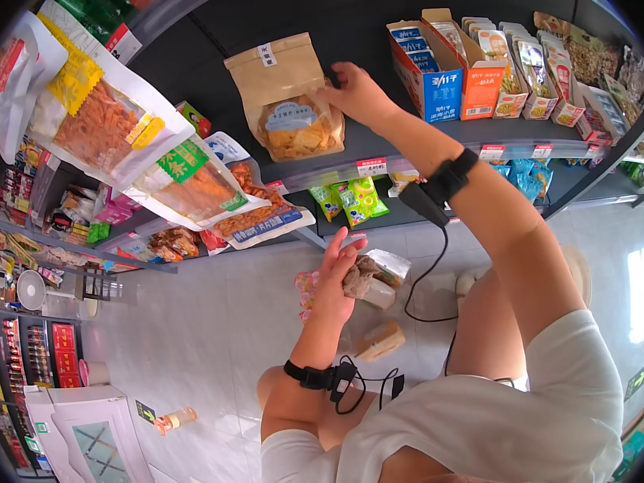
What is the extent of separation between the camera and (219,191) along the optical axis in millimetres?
325

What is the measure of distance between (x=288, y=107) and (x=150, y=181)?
0.233m

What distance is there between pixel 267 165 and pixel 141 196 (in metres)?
0.258

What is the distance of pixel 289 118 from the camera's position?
0.352 metres

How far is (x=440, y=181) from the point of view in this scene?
254mm

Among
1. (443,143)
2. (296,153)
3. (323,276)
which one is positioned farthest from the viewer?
(296,153)

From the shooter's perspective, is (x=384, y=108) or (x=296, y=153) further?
(x=296, y=153)

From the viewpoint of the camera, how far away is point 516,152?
32.3 cm

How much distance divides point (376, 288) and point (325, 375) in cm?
33.6

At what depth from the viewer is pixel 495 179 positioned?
21.8cm

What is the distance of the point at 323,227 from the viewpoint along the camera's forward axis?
0.857 metres

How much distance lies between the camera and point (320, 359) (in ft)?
1.175

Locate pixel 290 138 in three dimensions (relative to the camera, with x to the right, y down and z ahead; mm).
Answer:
(-53, -172, 387)

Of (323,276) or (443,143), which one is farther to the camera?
(323,276)

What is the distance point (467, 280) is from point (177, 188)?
32.84 inches

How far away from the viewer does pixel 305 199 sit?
83.6 cm

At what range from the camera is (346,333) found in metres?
0.865

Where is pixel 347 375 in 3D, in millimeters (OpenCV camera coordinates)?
(41, 217, 356)

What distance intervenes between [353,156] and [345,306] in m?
0.252

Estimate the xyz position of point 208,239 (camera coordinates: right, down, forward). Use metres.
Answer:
(-0.461, -0.013, 0.929)

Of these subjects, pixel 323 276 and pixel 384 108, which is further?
pixel 323 276

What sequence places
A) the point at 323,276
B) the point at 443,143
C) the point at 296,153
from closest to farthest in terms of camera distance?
the point at 443,143 → the point at 323,276 → the point at 296,153

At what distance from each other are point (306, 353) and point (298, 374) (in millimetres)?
38
